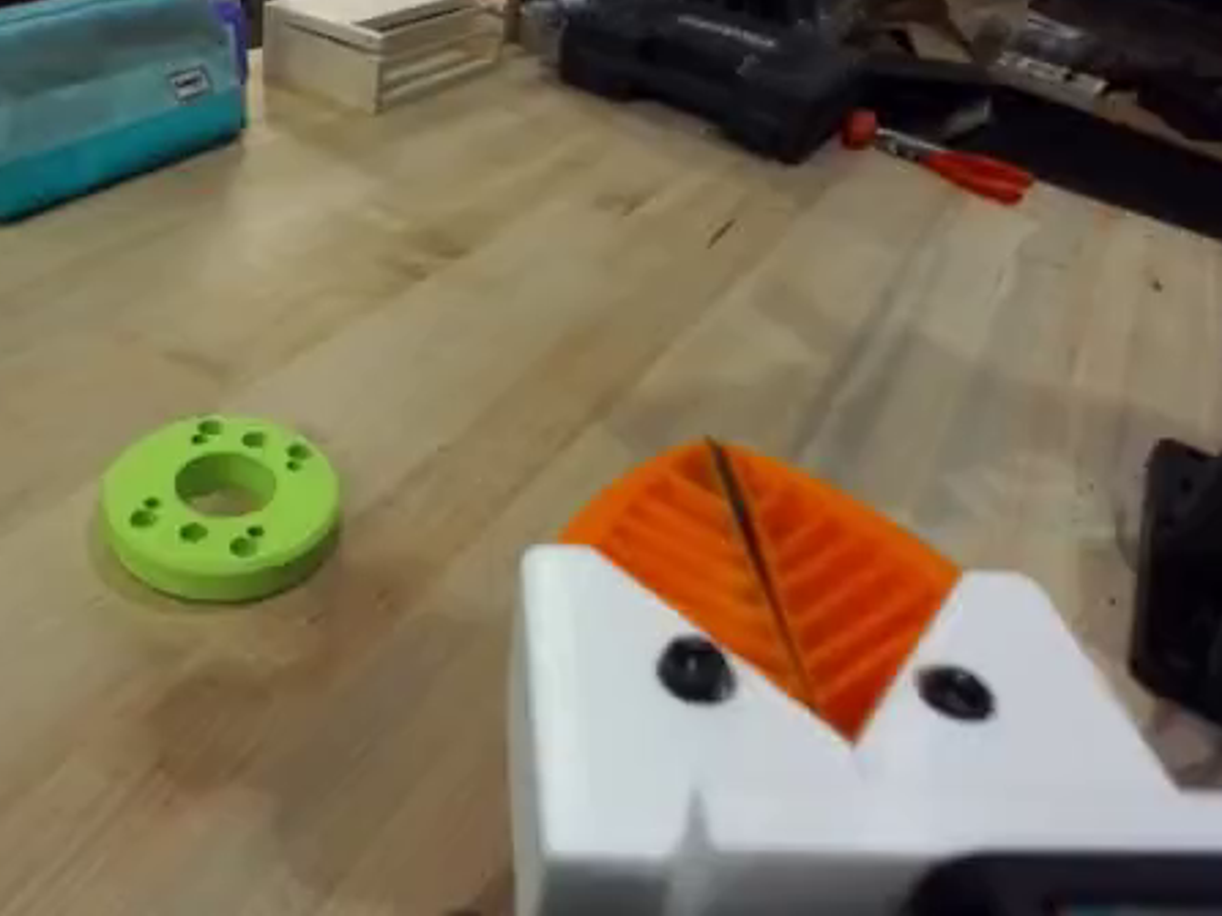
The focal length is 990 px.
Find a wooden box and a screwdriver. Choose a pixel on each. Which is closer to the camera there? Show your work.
Wooden box: at (392, 36), depth ≈ 74.3 cm
Screwdriver: at (993, 179), depth ≈ 82.2 cm
Comparison: 74.3 < 82.2
Answer: wooden box
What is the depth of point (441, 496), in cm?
42.8
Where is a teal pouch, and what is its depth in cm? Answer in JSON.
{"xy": [58, 94], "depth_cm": 56.6}
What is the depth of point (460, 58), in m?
0.843
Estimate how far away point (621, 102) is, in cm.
86.6
